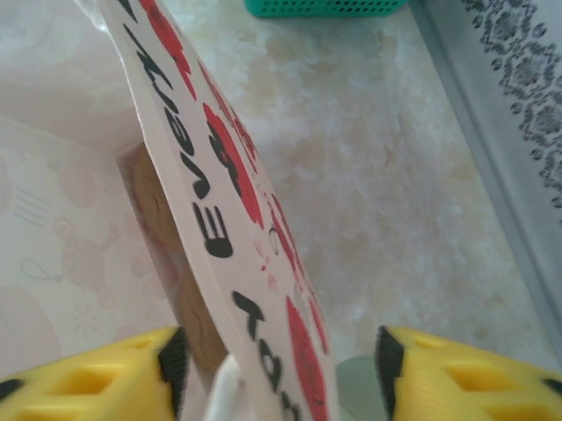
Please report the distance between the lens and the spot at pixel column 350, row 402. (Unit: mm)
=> 268 millimetres
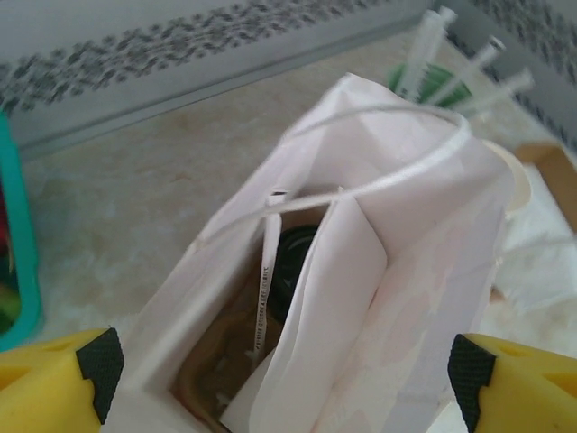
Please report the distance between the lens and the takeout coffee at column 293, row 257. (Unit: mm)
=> 318 millimetres
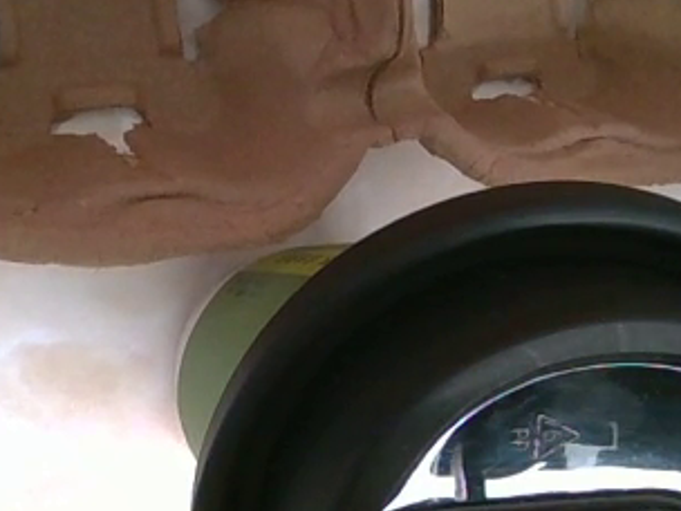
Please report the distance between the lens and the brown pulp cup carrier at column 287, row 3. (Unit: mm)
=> 198 millimetres
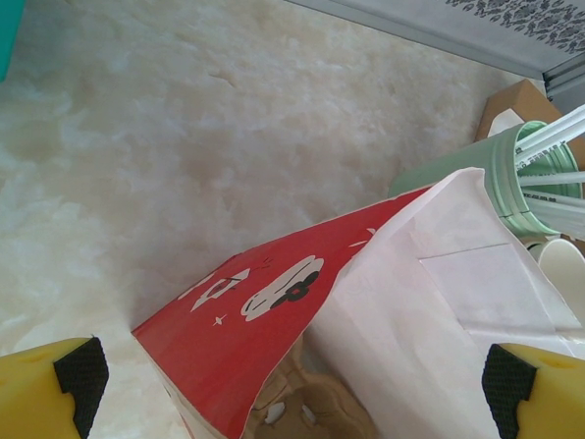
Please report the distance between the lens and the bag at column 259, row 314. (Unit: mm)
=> 146 millimetres
